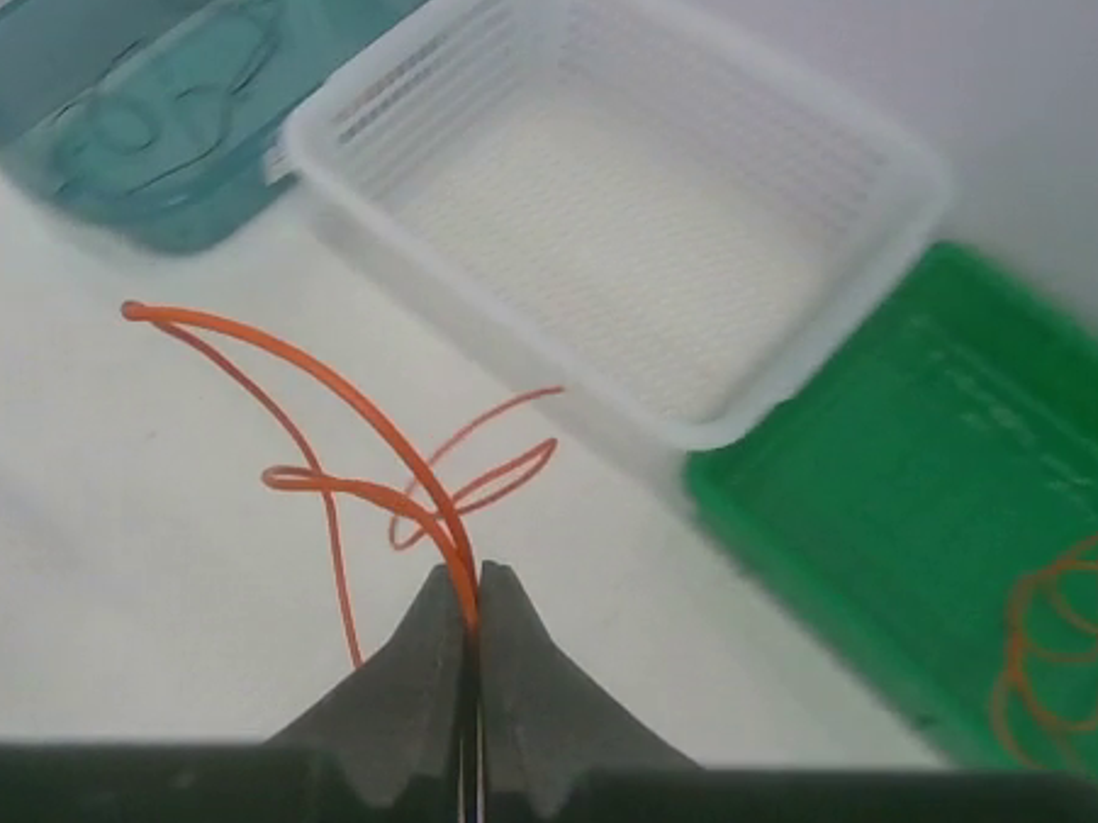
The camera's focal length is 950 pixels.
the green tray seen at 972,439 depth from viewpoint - 23.3 inches.
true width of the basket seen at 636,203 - 13.8 inches.
